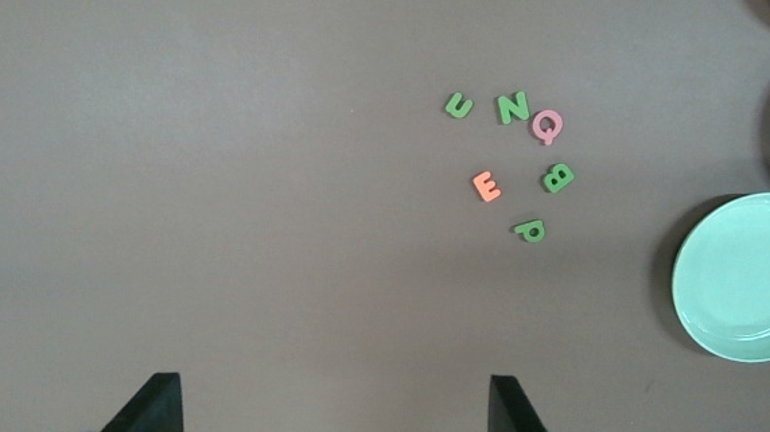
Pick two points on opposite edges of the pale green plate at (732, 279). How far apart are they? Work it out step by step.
Real size: about 18.7 cm
Edges: (732, 201), (732, 360)
Size in the image = 360 - 201 = 159 px
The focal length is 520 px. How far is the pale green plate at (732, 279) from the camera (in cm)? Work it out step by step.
Distance = focal length * real size / size in the image = 520 * 18.7 / 159 = 61.2 cm
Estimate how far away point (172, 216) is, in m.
0.610
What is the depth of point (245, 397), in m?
0.642
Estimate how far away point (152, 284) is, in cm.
62.2
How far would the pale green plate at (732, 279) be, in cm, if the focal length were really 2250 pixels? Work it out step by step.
Distance = focal length * real size / size in the image = 2250 * 18.7 / 159 = 264.6 cm
